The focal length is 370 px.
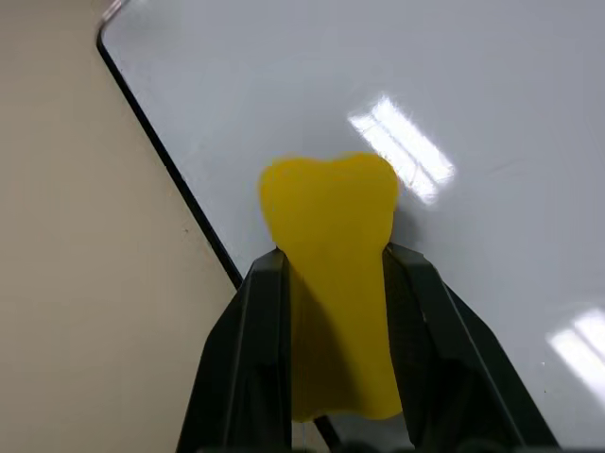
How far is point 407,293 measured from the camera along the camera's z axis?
0.075 metres

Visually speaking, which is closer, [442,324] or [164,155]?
[442,324]

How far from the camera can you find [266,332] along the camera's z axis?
0.214 feet

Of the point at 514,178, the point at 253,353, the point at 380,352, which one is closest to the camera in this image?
the point at 253,353

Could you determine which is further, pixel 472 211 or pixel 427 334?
pixel 472 211

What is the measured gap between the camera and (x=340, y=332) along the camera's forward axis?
3.45 inches

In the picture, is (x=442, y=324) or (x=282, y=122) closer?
(x=442, y=324)

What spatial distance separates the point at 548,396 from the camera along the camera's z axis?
0.107 m

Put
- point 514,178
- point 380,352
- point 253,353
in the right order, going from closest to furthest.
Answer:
1. point 253,353
2. point 380,352
3. point 514,178

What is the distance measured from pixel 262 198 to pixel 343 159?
0.024m

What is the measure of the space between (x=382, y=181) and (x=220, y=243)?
0.237 ft

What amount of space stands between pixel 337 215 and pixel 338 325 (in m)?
0.027

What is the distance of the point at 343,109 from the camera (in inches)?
5.67

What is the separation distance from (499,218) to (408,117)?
0.047 meters

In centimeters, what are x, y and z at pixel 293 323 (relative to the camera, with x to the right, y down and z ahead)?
(-0.1, 2.3, 8.9)

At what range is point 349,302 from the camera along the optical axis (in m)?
0.089

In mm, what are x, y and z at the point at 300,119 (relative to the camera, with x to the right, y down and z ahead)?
(1, -43, 149)

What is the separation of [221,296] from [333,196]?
0.066 m

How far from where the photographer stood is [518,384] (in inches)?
2.37

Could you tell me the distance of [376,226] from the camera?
0.312 ft

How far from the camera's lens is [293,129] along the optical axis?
0.148 metres

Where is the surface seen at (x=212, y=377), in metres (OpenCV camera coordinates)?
(-0.014, 0.025, 0.062)
